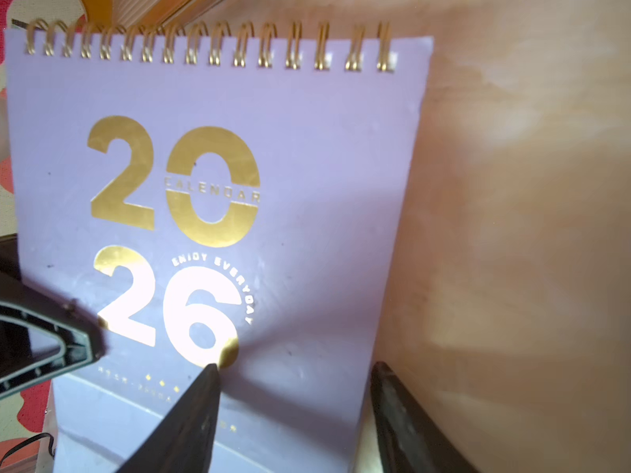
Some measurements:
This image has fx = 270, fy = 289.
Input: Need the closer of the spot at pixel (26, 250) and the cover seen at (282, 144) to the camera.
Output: The cover seen at (282, 144)
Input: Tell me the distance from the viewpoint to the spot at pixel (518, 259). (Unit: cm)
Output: 8.1cm
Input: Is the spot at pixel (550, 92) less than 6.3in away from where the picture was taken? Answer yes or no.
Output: Yes
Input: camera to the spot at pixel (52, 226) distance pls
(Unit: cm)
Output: 9.4cm
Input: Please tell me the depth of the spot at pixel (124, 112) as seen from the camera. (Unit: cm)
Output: 8.1cm
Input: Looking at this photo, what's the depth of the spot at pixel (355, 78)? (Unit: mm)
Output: 69mm
